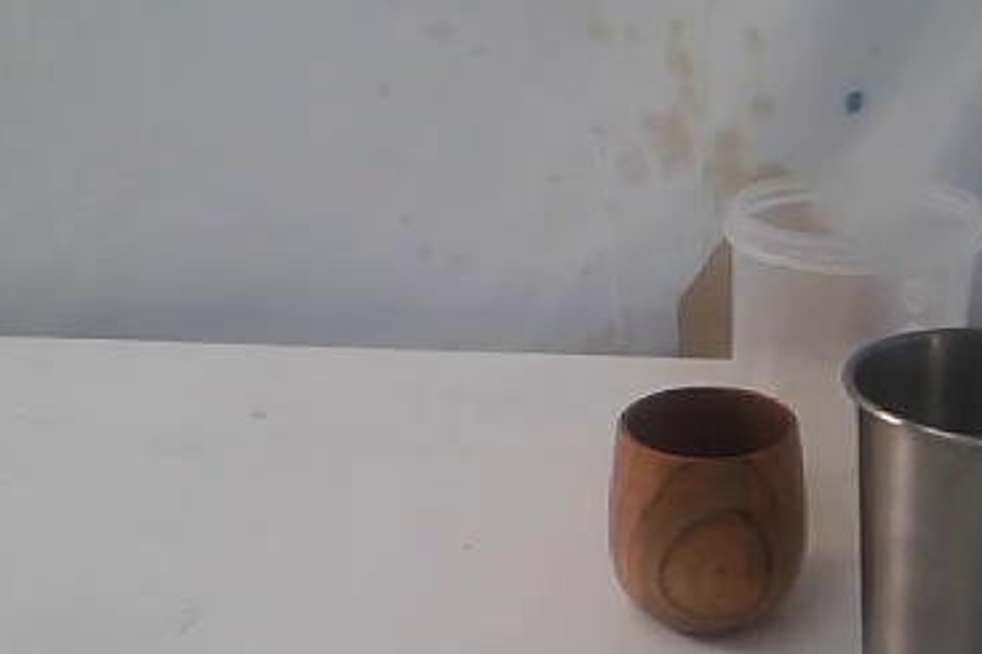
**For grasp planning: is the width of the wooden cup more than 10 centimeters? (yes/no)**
No.

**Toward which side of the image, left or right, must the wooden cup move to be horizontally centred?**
Left.

